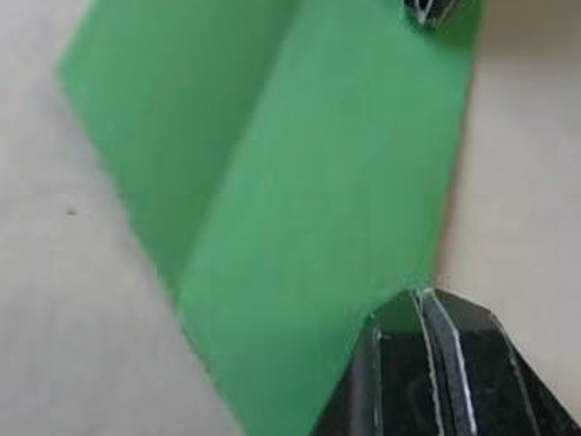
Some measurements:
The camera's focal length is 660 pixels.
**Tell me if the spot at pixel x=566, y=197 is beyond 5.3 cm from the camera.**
Yes

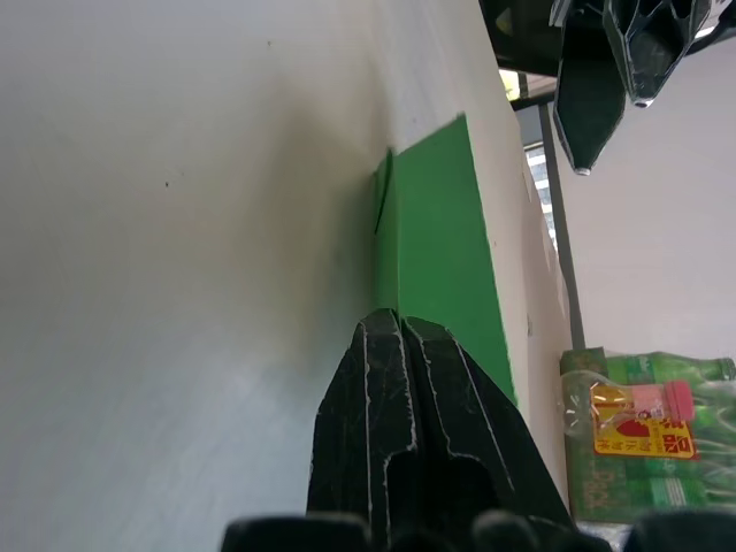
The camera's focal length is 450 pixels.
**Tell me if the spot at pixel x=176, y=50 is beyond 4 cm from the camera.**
Yes

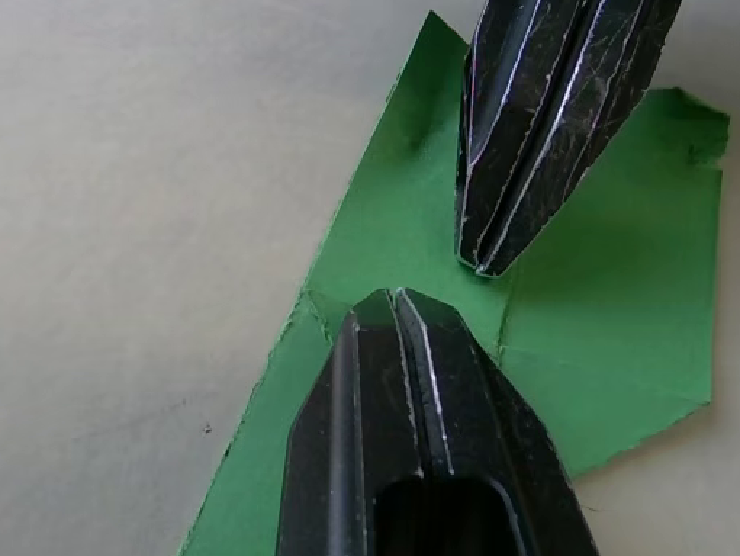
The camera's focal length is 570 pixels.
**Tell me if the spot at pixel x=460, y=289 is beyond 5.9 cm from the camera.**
Yes

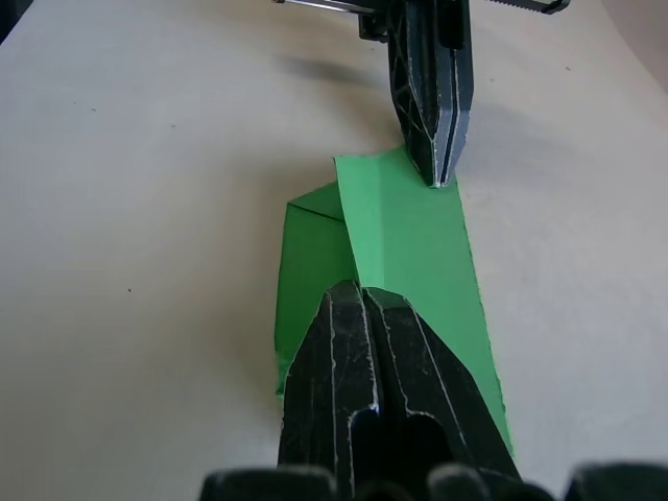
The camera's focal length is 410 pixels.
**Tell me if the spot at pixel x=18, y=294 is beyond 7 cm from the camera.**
Yes

